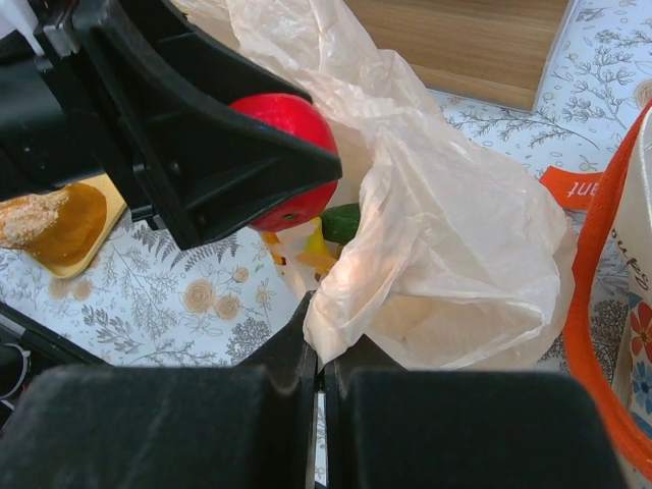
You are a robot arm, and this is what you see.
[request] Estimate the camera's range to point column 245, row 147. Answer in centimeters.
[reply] Around 17.2 cm
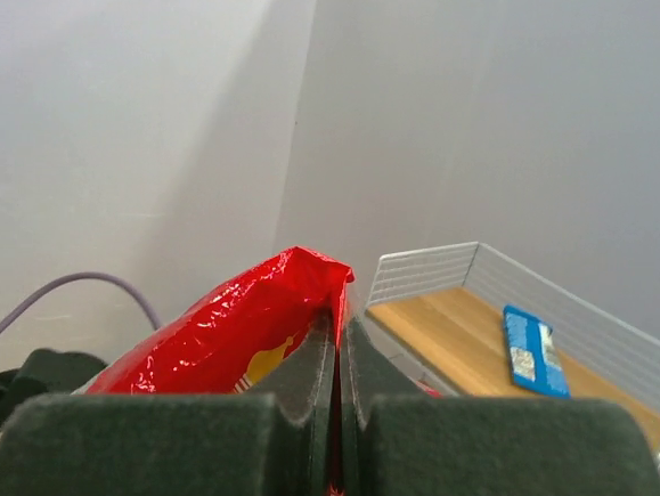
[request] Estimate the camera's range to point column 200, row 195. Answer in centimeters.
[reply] Around 90.1 cm
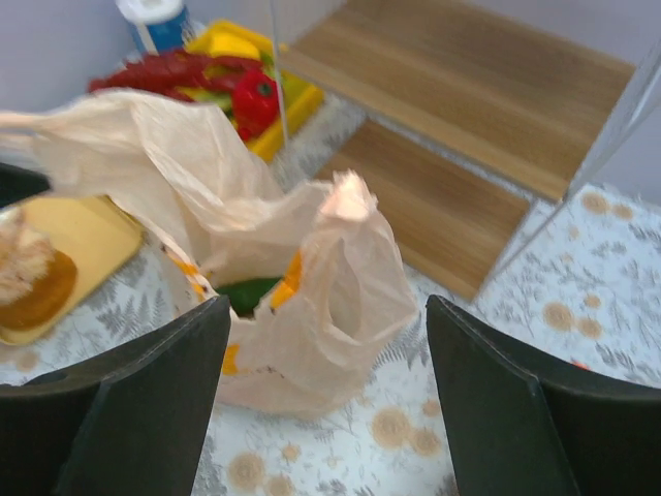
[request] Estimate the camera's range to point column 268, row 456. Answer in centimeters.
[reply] Around 46.0 cm
